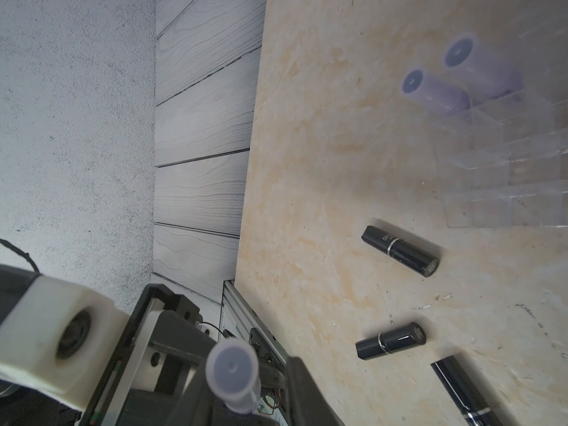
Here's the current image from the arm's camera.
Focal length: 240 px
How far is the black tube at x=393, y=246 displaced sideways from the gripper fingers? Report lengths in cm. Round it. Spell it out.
right fourteen centimetres
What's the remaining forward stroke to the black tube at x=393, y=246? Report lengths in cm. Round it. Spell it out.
fifteen centimetres
